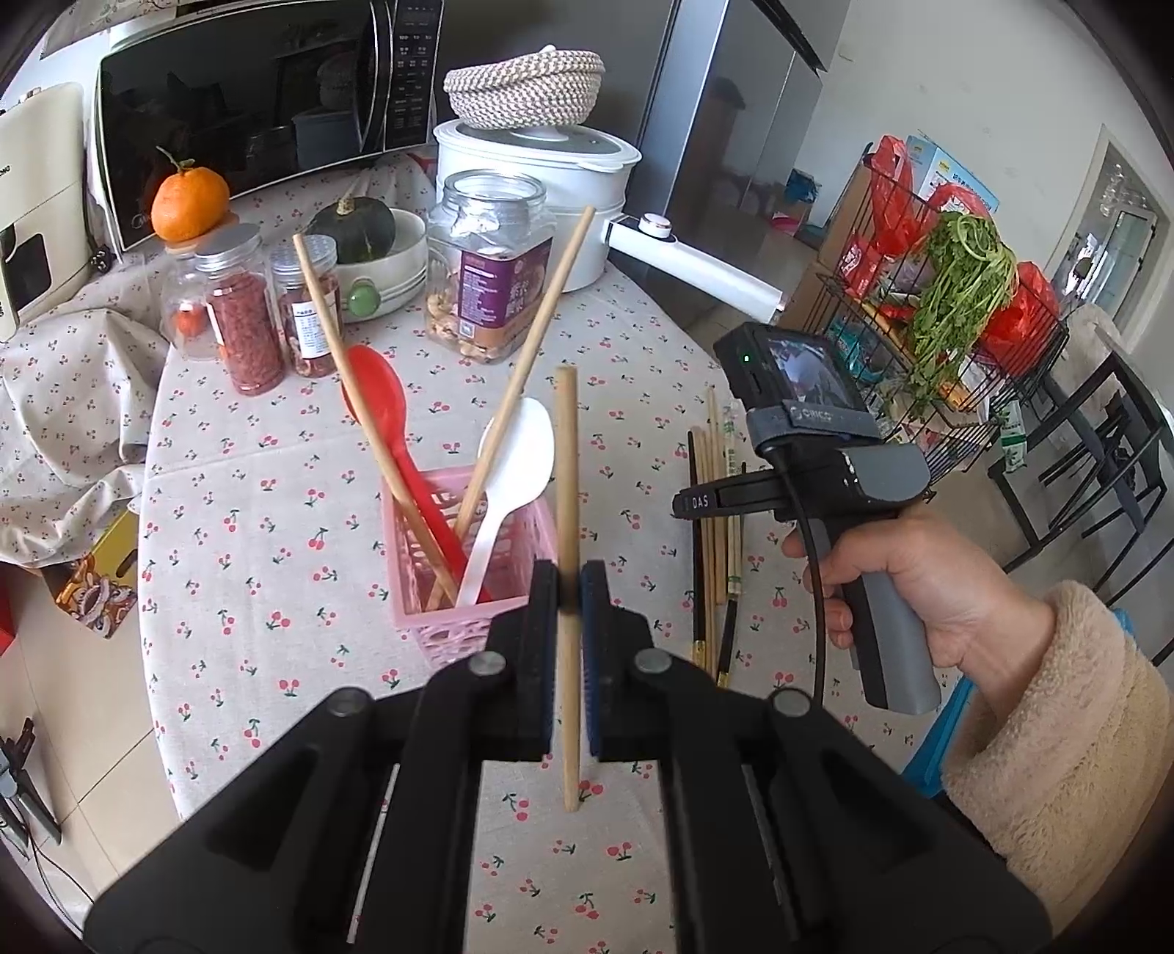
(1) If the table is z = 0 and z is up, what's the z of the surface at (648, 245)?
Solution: It's 0.098m up.
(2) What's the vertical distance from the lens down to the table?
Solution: The camera is at 0.271m.
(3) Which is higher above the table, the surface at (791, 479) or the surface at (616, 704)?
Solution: The surface at (616, 704) is higher.
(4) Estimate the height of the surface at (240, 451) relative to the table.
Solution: It's 0.000m up.
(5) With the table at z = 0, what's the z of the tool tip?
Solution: I'd estimate 0.150m.
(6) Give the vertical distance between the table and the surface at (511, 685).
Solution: Its height is 0.184m.
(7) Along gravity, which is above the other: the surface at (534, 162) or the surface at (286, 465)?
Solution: The surface at (534, 162) is higher.
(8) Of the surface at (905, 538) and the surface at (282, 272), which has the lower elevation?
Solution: The surface at (282, 272) is lower.
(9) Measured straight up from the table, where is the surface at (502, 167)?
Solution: It's 0.160m up.
